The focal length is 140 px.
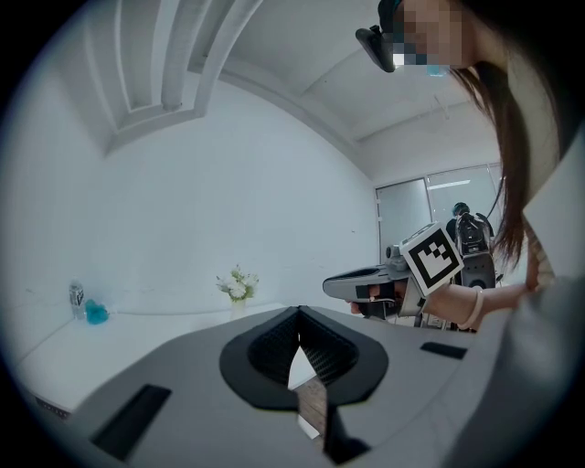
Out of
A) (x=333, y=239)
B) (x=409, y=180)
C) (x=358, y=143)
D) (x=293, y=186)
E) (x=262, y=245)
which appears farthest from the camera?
(x=358, y=143)

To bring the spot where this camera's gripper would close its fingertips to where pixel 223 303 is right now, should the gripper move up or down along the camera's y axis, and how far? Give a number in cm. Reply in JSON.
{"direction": "down", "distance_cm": 34.6}

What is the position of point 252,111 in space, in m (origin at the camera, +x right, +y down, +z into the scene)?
(-0.341, -1.035, 0.898)

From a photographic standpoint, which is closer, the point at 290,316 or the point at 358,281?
the point at 290,316

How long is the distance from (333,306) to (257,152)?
1.507 metres

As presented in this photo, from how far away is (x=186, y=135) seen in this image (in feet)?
2.002

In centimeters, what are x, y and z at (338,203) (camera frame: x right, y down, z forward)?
(48.4, -33.7, 142.2)

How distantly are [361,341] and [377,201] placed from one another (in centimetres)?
244.9

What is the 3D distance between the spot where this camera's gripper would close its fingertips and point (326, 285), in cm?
9.5

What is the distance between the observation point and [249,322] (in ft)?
0.251

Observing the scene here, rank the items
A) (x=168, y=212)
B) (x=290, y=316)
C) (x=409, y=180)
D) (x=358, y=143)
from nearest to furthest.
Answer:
(x=290, y=316), (x=168, y=212), (x=409, y=180), (x=358, y=143)

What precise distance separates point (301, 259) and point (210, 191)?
0.780 metres

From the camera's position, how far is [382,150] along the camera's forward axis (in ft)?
6.497

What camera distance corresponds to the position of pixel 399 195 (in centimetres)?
179.5

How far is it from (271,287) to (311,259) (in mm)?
403

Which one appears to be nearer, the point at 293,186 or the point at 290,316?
the point at 290,316

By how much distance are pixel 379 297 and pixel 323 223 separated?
43.84 inches

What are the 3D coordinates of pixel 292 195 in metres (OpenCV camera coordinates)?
(-0.012, -0.313, 1.063)

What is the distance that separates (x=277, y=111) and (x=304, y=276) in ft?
4.994

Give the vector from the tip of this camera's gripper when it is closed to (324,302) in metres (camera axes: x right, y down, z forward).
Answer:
(0.270, 0.563, 1.060)

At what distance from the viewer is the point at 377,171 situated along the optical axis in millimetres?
2022

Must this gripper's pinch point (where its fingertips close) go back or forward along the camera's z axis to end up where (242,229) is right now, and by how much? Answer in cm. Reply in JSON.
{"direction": "forward", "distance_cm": 70.3}

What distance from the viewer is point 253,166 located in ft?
2.901

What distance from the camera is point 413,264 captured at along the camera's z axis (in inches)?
5.22

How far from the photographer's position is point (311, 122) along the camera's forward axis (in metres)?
1.543

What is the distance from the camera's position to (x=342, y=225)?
56.00 inches

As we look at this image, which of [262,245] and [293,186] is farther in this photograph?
[293,186]
